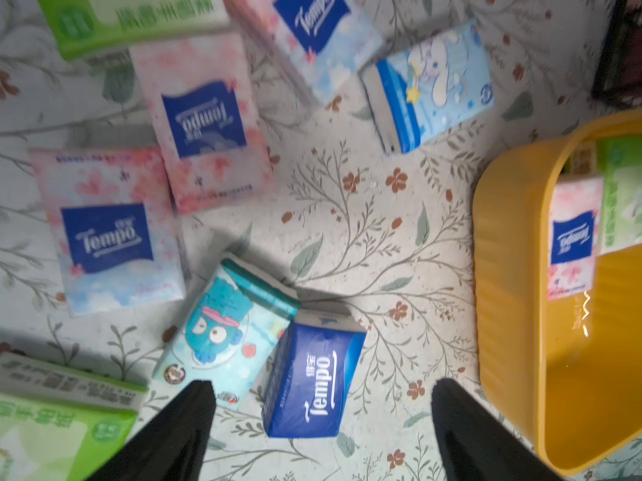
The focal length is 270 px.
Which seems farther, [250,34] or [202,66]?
[250,34]

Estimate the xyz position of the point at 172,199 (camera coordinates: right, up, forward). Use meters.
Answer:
(-0.077, 0.020, 0.139)

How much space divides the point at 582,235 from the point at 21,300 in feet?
1.083

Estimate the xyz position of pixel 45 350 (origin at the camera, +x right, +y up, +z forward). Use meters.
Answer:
(-0.156, -0.058, 0.150)

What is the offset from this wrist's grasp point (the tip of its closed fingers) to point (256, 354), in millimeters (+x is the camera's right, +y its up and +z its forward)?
(-36, -11, 60)

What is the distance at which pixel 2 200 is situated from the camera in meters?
0.135

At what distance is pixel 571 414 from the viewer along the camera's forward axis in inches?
9.55

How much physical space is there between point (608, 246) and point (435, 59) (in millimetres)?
164

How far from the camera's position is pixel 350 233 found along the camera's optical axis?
7.61 inches

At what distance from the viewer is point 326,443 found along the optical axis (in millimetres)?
218

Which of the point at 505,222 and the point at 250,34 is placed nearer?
the point at 250,34

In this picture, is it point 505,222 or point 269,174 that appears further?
point 505,222

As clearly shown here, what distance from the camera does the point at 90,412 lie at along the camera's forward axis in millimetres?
137

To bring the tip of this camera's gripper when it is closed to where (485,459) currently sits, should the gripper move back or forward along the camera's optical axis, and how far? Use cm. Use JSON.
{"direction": "back", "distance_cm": 2.9}

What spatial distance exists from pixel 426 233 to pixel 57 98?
237 mm

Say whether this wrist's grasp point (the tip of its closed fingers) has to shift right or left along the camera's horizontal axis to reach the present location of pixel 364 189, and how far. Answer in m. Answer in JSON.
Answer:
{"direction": "right", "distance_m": 0.032}

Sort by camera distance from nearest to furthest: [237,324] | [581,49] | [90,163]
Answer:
[90,163], [237,324], [581,49]

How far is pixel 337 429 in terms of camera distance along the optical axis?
0.596 feet

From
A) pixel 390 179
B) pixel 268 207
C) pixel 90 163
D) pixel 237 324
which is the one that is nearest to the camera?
pixel 90 163

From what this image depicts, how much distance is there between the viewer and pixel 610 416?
23.9 cm

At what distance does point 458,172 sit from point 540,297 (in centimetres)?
9.8

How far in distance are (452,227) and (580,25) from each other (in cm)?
18.7

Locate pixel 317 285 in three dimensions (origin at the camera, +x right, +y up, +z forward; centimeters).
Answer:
(-0.3, -3.0, 19.3)

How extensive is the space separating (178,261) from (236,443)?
0.139 metres

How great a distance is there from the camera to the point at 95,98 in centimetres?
13.9

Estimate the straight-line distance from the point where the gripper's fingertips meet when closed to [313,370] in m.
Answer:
0.074

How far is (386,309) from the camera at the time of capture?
0.213 m
